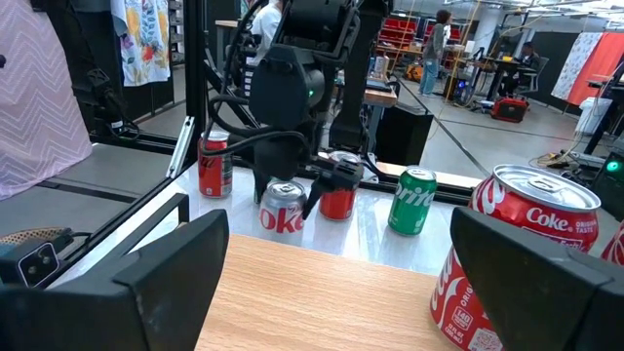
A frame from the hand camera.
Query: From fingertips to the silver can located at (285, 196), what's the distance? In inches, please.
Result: 13.1 inches
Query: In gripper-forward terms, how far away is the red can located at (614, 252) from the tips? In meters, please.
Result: 0.082 meters
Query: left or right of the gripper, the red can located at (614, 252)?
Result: right
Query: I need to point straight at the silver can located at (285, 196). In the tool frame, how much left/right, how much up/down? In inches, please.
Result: left 1.8 inches / down 5.0 inches
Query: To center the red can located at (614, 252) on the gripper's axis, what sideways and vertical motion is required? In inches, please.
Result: right 7.5 inches / down 2.6 inches
